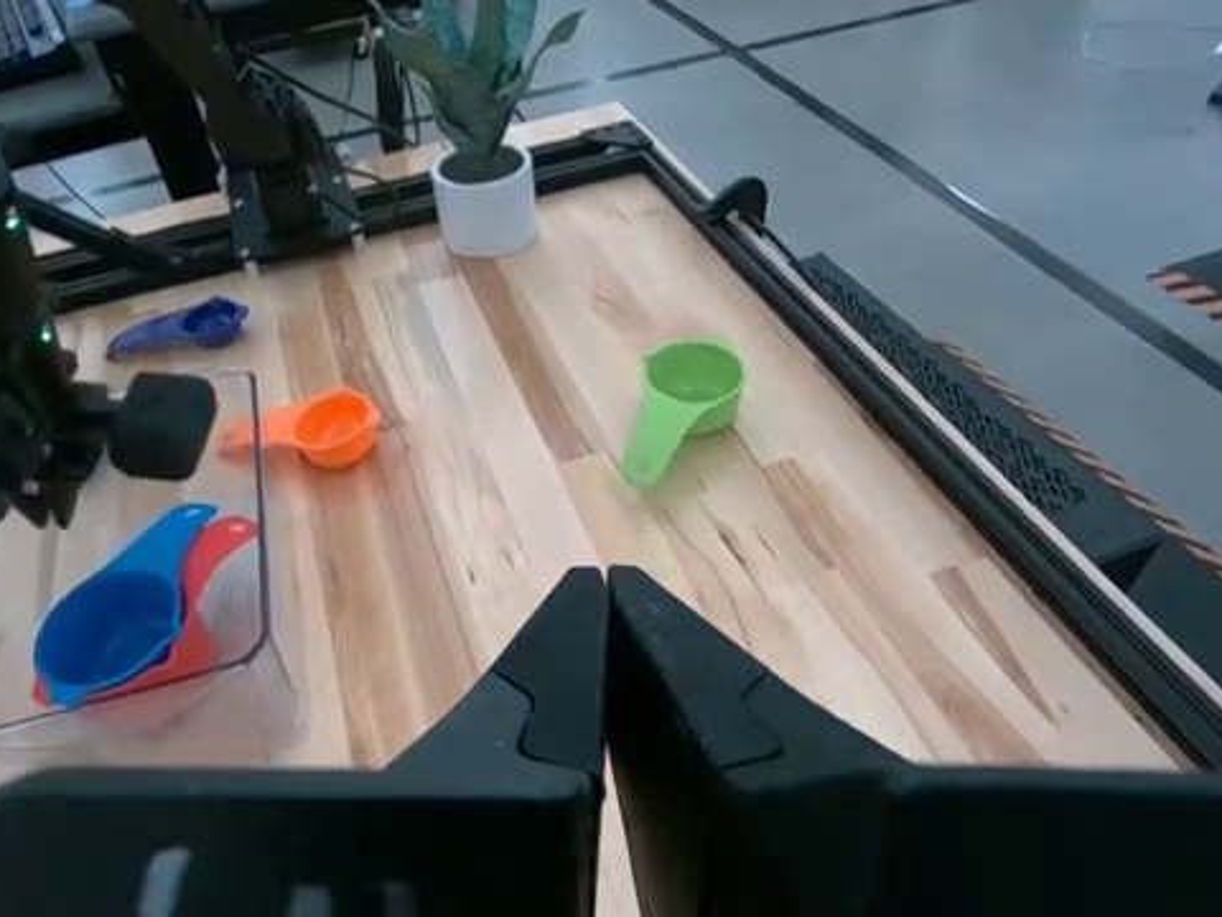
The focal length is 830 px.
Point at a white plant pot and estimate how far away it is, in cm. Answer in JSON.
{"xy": [490, 207], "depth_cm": 76.9}
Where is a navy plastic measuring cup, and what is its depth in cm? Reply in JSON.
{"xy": [110, 627], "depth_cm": 45.5}
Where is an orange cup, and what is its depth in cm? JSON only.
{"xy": [324, 424], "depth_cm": 62.6}
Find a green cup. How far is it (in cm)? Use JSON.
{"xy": [693, 370], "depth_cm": 61.1}
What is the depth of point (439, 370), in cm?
69.2
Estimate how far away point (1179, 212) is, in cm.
249.8
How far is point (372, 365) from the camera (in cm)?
70.3
